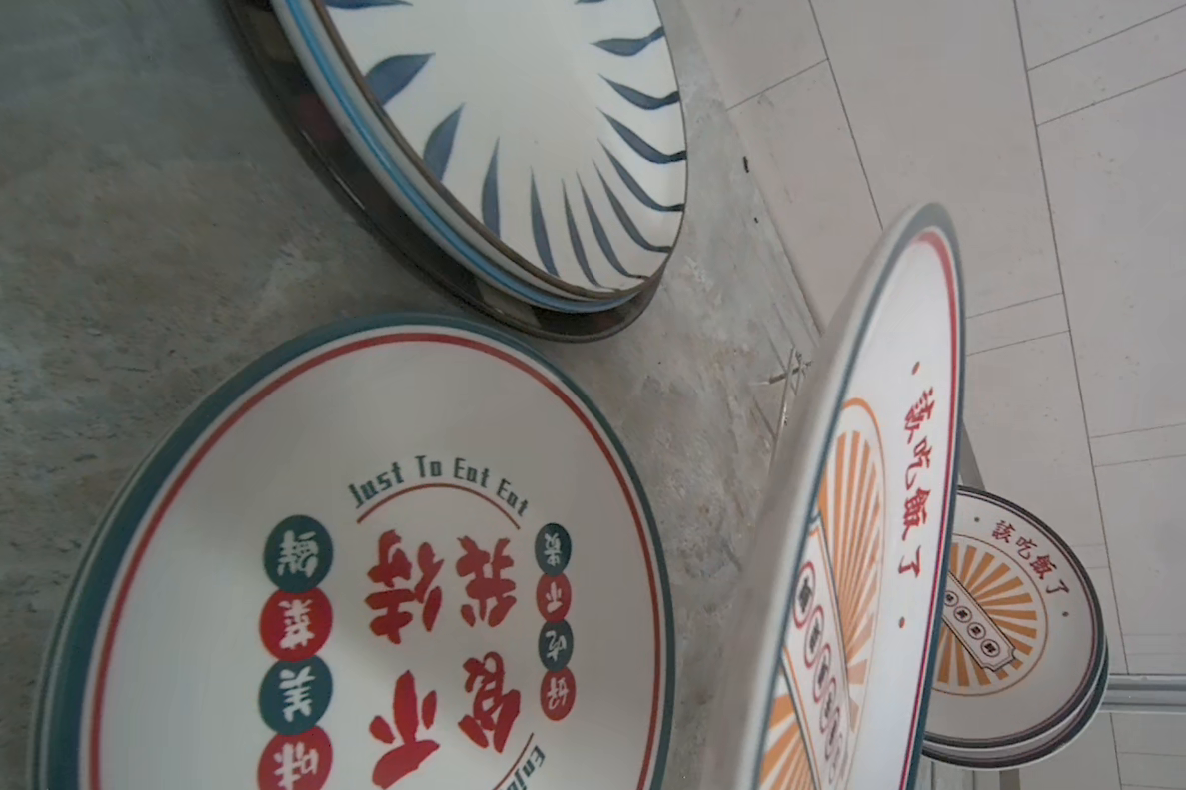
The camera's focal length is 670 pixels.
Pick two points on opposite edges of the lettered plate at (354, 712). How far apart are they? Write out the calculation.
Physical span ≈ 19.7 cm
Edge pixels: (46, 667), (672, 667)
Span in the image = 672 - 46 = 626 px
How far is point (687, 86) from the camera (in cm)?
44.1
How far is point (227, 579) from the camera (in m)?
0.15
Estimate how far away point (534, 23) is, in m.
0.27
